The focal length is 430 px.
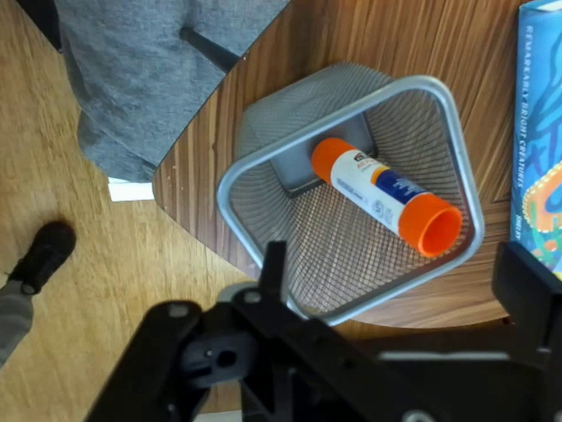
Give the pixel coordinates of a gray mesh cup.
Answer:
[465,170]

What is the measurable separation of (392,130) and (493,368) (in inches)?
6.89

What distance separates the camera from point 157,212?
1.434 m

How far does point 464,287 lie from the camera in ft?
1.233

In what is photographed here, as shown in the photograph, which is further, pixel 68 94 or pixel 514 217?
pixel 68 94

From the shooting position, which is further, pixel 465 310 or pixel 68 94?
pixel 68 94

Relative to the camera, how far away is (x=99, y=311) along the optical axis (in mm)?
1600

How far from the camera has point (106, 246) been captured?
1.479m

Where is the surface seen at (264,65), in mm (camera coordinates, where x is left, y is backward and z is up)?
(9, -251, 84)

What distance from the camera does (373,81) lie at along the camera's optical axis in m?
0.192

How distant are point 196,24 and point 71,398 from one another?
65.57 inches

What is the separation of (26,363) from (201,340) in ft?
6.268

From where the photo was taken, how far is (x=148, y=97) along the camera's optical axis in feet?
2.530

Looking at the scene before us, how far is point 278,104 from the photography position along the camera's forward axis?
0.746 ft

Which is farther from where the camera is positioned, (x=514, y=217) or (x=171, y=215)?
(x=514, y=217)

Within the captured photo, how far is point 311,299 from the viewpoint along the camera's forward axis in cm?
35.1

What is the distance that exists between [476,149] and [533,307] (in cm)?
20.3

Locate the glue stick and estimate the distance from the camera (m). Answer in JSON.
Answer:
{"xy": [369, 184], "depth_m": 0.226}

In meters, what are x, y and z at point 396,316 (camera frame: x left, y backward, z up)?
(-0.104, -0.380, -0.095)
